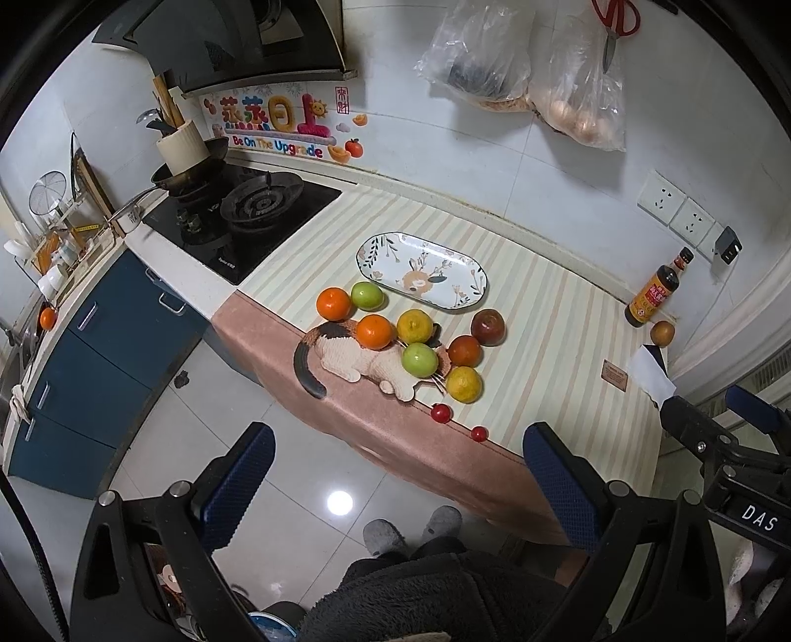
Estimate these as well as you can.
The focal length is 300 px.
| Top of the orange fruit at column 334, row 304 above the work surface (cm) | 5.0 |
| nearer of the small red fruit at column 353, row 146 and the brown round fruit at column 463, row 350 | brown round fruit |
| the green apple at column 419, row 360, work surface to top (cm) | 5.3 |
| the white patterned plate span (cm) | 28.1 |
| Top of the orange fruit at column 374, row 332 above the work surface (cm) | 4.6 |
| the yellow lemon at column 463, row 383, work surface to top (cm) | 5.1 |
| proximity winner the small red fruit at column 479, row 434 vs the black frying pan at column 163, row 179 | small red fruit |
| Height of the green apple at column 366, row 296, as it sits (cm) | 5.1 |
